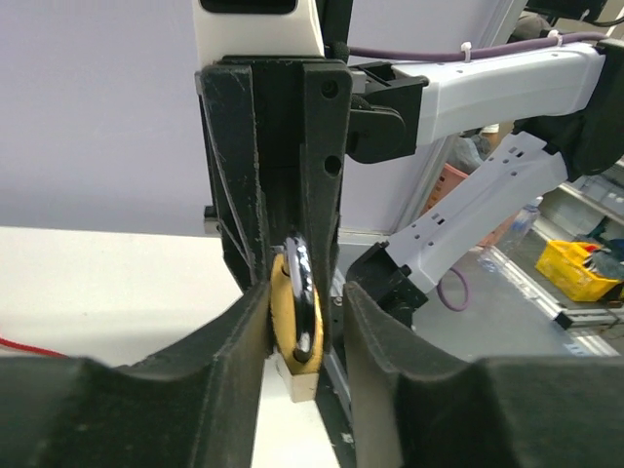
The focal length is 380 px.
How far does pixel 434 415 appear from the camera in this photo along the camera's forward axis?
51 mm

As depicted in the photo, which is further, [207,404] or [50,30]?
[50,30]

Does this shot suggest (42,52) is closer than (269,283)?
No

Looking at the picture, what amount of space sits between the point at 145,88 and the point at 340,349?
0.445 meters

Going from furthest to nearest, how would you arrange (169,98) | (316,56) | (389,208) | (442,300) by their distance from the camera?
(389,208), (442,300), (169,98), (316,56)

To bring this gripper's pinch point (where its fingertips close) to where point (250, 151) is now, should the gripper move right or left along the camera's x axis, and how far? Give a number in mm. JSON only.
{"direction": "left", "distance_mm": 23}

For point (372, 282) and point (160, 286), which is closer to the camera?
point (372, 282)

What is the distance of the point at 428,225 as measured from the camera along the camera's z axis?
0.417m

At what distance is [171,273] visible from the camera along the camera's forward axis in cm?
52.8

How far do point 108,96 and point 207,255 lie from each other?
26.0cm

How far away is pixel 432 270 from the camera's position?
0.412 metres

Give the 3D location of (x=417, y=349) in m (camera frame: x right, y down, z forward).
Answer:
(0.022, 0.024, 0.081)

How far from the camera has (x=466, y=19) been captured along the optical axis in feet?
2.065

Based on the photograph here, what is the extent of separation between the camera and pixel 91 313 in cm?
43.3

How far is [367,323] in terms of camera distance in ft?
0.324

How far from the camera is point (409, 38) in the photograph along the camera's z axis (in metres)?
0.613

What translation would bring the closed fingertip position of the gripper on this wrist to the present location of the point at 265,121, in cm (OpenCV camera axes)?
(-1.8, -7.2, 2.1)

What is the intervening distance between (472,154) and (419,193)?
0.131m

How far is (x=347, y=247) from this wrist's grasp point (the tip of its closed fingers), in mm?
581

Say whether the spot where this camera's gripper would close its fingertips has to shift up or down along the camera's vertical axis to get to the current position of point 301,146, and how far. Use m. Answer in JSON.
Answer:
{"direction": "up", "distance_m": 0.060}

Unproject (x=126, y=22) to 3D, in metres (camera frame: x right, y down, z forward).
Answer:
(-0.238, -0.275, 0.475)

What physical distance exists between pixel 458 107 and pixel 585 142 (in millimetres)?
149

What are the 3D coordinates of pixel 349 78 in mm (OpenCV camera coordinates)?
(15, -69, 162)

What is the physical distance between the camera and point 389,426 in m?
0.067

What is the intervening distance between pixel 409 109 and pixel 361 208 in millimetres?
515

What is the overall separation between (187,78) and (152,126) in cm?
8.8

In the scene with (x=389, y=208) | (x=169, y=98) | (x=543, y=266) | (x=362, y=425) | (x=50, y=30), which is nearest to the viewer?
(x=362, y=425)
